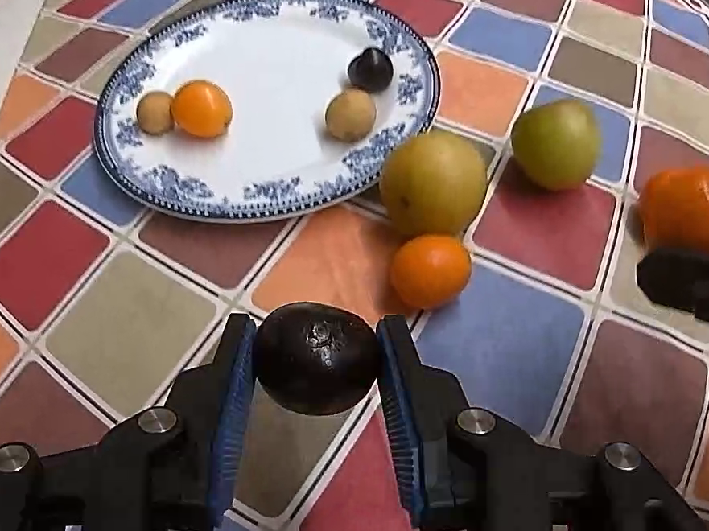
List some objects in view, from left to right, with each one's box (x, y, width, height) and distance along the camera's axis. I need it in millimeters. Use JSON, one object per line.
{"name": "small brown longan", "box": [136, 91, 38, 44], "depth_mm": 279}
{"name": "small orange fruit", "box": [171, 80, 62, 58], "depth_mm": 270}
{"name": "small black fruit", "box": [253, 303, 127, 113], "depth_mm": 104}
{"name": "small brown longan", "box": [325, 88, 52, 55], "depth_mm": 262}
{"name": "small black fruit", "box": [347, 47, 47, 46], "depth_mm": 284}
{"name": "small orange fruit", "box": [389, 235, 83, 74], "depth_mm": 196}
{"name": "green apple", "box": [511, 98, 90, 93], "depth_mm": 218}

